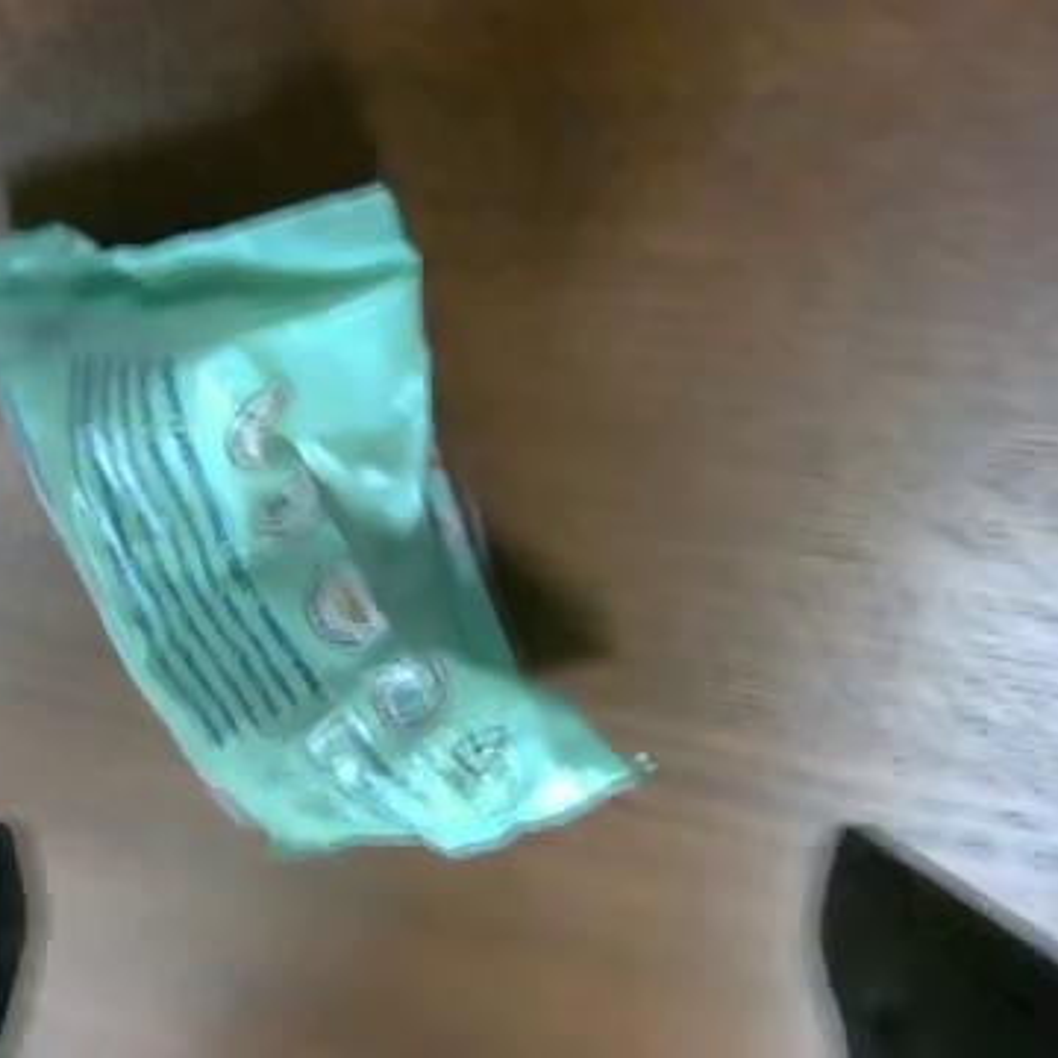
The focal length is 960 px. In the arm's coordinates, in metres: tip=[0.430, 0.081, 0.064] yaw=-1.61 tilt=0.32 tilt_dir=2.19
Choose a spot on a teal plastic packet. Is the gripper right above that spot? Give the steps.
Teal plastic packet: at (204, 357)
Spot straight below the gripper: (531, 497)
Error right in the image: about -0.037 m
Error up in the image: about 0.034 m
Image right, in the arm's axes = (cos(yaw), sin(yaw)) = (cos(-1.61), sin(-1.61)) = (-0.039, -0.999)
Image up, in the arm's axes = (-sin(yaw), cos(yaw)) = (0.999, -0.039)
Move = error right * image right + error up * image up = -0.037 * (-0.039, -0.999) + 0.034 * (0.999, -0.039) = (0.035, 0.036) m
Goal = tip + move = (0.430, 0.081) + (0.035, 0.036) = (0.465, 0.117) m
Distance to move = sqrt(0.035^2 + 0.036^2) = 0.050 m
Lined up (within 0.02 m)? 0.050 >= 0.02, so no
